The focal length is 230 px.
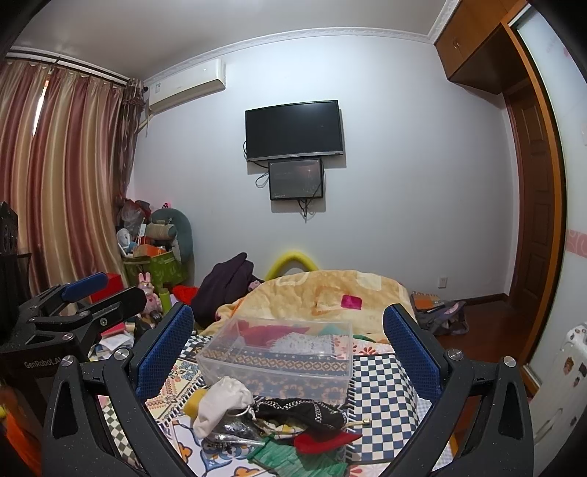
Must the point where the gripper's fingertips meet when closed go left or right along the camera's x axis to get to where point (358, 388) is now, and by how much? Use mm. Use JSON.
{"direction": "right", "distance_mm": 124}

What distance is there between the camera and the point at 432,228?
1.523 metres

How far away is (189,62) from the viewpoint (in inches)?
62.57

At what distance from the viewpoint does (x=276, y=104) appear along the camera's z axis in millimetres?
1582

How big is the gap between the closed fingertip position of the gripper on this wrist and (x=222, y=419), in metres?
0.237

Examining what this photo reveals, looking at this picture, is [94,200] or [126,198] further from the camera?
[126,198]

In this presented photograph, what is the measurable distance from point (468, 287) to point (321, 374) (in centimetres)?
195.9

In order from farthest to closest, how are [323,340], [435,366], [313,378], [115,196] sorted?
[115,196]
[323,340]
[313,378]
[435,366]

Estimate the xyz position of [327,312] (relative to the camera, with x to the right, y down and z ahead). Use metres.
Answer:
(0.148, 0.254, 0.800)

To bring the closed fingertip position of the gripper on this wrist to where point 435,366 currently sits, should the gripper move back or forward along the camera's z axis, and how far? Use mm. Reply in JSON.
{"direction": "back", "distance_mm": 67}

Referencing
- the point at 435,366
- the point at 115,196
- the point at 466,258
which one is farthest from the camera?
the point at 115,196

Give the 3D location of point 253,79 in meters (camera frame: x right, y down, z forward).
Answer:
(-0.284, -1.411, 1.568)

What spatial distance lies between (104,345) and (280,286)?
0.866 m

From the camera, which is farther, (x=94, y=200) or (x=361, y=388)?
(x=94, y=200)

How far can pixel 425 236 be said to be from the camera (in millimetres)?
1548

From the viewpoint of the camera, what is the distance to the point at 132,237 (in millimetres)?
1739

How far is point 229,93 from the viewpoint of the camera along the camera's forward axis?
5.348 ft

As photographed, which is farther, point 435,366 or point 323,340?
point 323,340

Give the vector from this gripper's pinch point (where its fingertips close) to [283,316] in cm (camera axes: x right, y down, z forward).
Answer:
(-1.6, 25.0, 73.6)

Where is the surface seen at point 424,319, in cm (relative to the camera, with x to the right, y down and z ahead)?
(93.2, 51.8, 127.2)

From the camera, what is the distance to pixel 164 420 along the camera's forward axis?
0.246 m

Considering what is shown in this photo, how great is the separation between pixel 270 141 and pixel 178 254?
3.856 feet

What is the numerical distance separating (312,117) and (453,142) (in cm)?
119.0

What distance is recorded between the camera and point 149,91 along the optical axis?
1.622 m

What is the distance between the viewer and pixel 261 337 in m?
0.475

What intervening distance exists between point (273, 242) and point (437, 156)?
1.512 metres

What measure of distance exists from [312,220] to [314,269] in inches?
14.80
